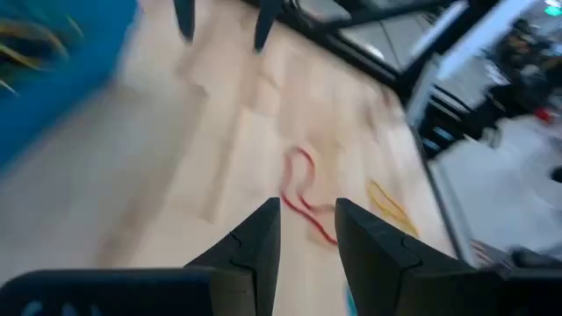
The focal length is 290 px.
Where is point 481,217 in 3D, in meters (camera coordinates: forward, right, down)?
(2.344, 1.649, 0.470)

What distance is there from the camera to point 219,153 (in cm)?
27.7

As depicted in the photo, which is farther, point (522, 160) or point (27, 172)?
point (522, 160)

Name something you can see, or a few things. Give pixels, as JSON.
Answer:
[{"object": "red band", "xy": [301, 190]}]

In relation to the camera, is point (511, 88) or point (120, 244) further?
point (511, 88)

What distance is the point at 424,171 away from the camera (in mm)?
467

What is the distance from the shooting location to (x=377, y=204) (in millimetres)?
351

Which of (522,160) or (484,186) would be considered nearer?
(484,186)

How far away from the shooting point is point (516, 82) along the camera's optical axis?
2.004ft

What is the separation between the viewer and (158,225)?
20.8cm

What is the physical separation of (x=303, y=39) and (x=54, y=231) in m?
0.49

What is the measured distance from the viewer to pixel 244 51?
41.1cm

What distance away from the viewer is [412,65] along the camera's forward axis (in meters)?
0.58

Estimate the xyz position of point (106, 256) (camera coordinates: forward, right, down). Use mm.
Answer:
(181, -113, 62)

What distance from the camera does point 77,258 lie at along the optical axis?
0.17m

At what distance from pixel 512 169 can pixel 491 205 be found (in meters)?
1.31

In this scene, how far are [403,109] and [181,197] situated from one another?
19.73 inches

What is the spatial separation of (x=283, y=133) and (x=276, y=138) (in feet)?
0.05
